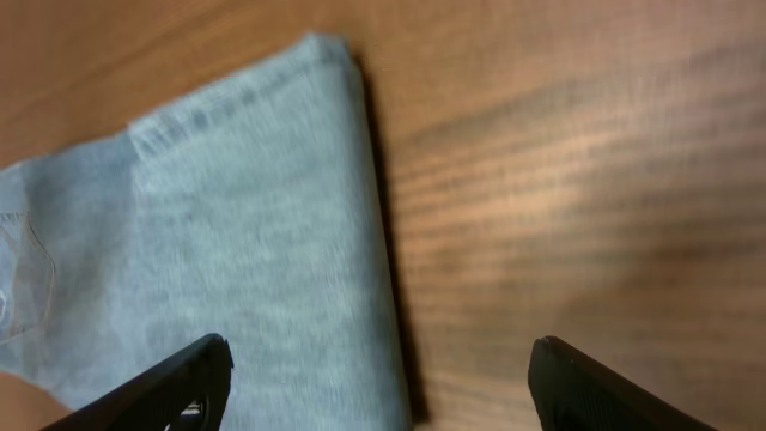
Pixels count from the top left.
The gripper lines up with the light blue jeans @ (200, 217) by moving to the left.
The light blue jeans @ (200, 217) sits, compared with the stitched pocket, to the right in the photo.
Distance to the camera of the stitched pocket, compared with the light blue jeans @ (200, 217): farther.
